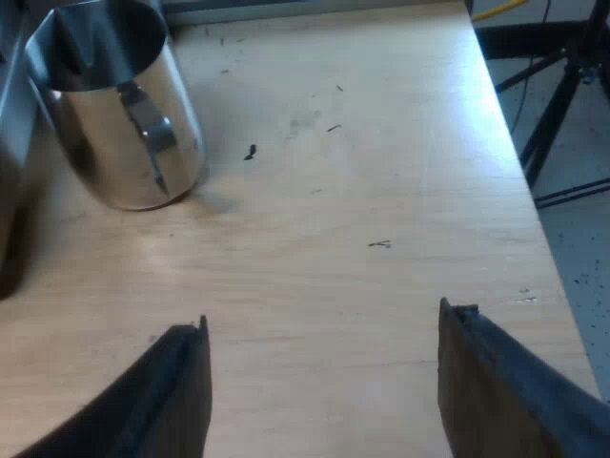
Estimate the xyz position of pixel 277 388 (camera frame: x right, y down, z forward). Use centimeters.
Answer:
(-1.7, 7.3, 28.3)

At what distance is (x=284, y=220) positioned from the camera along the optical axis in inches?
13.37

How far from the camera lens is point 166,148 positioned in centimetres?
27.5

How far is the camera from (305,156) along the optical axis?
0.37 metres

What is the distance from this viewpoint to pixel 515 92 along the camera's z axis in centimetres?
131.0

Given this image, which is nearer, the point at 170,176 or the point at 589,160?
the point at 170,176

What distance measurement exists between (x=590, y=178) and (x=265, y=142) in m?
1.00

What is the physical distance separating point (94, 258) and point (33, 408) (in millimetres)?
87

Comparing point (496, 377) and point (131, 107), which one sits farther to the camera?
point (131, 107)

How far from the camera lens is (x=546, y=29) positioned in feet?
4.26

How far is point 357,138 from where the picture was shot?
37.3 cm

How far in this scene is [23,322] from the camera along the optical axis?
0.31m

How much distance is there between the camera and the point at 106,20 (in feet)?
1.01

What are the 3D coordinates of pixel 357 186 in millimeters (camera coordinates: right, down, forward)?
(27, -32, 351)

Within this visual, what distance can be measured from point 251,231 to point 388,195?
0.08m

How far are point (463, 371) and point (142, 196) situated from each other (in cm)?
26.6

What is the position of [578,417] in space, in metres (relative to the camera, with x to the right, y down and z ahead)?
(0.035, 0.024, 0.078)

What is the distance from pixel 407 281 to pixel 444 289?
2.0cm

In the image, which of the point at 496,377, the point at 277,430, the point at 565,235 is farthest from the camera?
the point at 565,235

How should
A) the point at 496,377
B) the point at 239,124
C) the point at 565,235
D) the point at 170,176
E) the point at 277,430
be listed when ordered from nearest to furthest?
the point at 496,377 → the point at 277,430 → the point at 170,176 → the point at 239,124 → the point at 565,235

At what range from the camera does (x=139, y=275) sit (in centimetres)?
32.4

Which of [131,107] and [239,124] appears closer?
[131,107]

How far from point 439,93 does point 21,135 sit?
260mm
